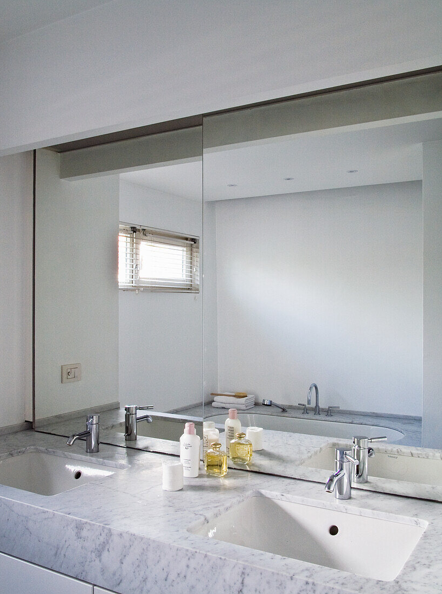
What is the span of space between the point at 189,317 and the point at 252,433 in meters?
0.51

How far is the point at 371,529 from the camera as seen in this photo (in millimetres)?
1344

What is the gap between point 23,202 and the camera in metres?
2.44

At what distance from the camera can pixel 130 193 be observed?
7.05 feet

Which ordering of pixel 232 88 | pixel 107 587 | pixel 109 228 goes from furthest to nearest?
pixel 109 228 > pixel 232 88 > pixel 107 587

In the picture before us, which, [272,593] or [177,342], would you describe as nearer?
[272,593]

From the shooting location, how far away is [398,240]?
150 centimetres

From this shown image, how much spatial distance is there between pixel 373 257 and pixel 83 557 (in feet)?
3.79

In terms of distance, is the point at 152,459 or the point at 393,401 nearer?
the point at 393,401

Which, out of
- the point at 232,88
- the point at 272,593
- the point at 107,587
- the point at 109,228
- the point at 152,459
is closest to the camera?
the point at 272,593

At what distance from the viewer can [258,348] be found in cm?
179

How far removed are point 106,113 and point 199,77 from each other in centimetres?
40

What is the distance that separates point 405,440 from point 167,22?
1513 mm

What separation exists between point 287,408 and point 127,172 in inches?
47.5

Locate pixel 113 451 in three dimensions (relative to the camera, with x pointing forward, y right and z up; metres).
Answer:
(2.00, -0.42, -0.61)

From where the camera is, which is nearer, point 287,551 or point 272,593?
point 272,593

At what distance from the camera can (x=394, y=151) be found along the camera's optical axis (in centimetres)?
150

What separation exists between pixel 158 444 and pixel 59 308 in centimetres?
85

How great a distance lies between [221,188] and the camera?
1.88m

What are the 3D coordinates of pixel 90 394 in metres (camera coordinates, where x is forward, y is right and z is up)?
(2.30, -0.59, -0.44)

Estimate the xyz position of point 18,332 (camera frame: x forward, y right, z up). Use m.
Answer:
(2.41, -0.96, -0.17)

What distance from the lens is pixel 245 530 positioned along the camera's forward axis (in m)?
1.43

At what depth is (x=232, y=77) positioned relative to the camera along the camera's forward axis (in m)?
1.55
